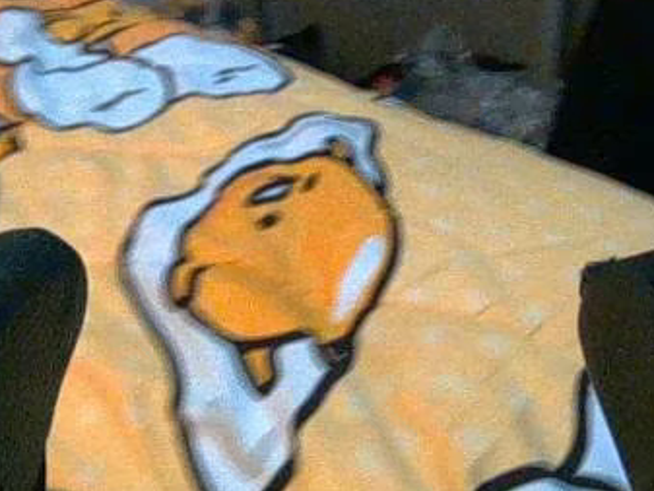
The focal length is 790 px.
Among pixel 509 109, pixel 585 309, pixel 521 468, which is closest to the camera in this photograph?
pixel 585 309

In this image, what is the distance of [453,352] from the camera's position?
295 millimetres

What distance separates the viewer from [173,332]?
1.010ft

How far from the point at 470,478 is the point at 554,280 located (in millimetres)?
102

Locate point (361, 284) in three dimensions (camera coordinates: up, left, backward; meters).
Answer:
(-0.016, -0.014, -0.323)

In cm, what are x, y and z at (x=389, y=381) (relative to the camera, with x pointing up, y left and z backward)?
(-4.8, -2.2, -28.4)

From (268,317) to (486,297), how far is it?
0.086 metres

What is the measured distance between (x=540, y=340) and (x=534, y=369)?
0.015m

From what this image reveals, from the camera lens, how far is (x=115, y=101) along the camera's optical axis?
48.1 centimetres

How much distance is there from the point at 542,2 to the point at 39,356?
1090mm

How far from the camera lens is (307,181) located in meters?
0.378

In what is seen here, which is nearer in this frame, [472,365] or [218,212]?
[472,365]

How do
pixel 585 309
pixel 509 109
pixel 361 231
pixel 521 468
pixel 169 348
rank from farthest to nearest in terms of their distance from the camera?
pixel 509 109 > pixel 361 231 > pixel 169 348 > pixel 521 468 > pixel 585 309

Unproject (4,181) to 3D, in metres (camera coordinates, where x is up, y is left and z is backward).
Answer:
(0.035, 0.176, -0.418)

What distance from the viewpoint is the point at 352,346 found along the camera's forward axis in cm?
29.7

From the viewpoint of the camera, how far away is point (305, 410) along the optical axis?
27.6 centimetres

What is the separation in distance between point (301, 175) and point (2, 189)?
16.4 centimetres

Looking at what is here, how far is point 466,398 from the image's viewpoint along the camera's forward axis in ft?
0.916

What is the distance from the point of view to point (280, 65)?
1.632ft

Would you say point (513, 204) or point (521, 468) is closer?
point (521, 468)

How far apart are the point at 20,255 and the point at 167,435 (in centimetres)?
19.8

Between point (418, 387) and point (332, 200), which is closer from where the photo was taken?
point (418, 387)

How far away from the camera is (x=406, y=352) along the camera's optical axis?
295mm
